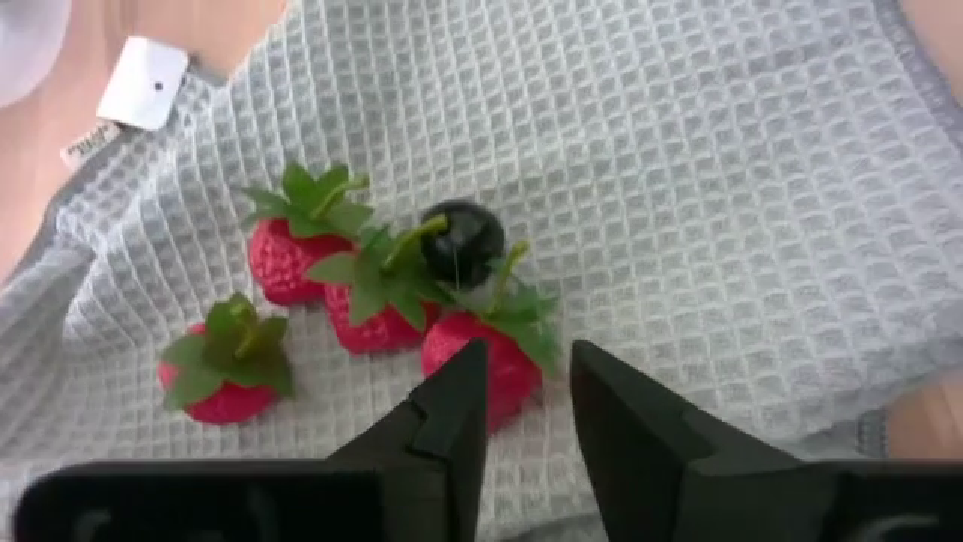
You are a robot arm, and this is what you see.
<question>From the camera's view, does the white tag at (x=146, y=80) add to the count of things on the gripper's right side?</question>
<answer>no</answer>
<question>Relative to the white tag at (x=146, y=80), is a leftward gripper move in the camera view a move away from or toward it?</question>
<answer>toward</answer>
